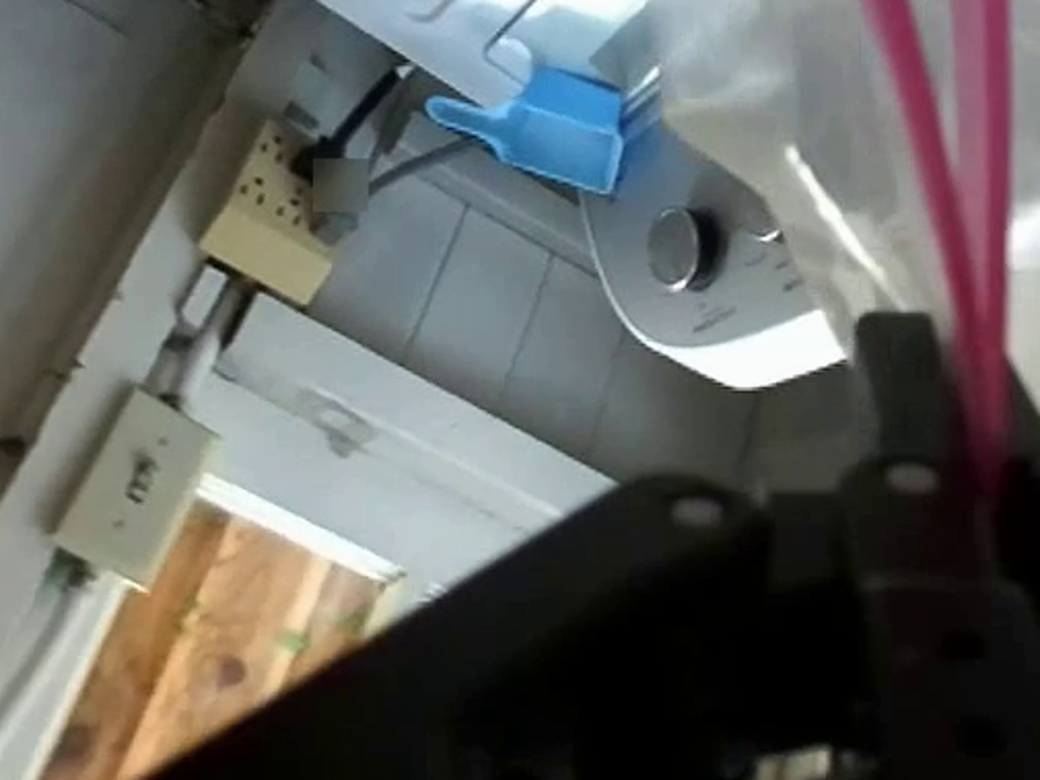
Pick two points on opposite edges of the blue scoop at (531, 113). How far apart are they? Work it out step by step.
True size ≈ 6.8 cm
Opposite edges: (513, 167), (547, 66)
Apparent size = √((547 - 513)² + (167 - 66)²) = 107 px
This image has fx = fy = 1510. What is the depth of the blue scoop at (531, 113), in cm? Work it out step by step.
Depth = focal length × true size / apparent size = 1510 × 6.8 / 107 = 96.0 cm
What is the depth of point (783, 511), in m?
0.132
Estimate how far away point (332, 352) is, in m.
1.043
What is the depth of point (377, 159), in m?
1.076
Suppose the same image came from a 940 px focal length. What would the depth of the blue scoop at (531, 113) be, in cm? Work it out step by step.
Depth = focal length × true size / apparent size = 940 × 6.8 / 107 = 59.7 cm
